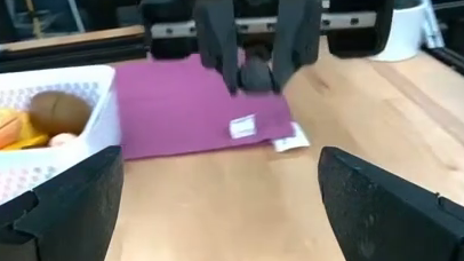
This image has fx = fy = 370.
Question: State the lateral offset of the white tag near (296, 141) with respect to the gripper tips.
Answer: right 0.098 m

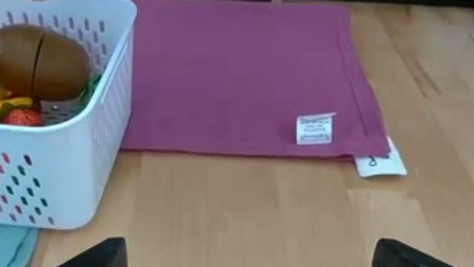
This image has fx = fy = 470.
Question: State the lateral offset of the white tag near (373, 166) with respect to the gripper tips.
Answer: right 0.103 m

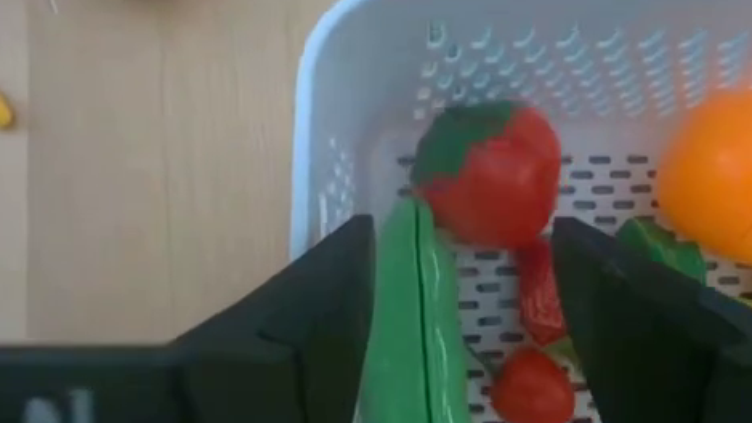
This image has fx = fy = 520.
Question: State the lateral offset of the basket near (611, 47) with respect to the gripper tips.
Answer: right 0.043 m

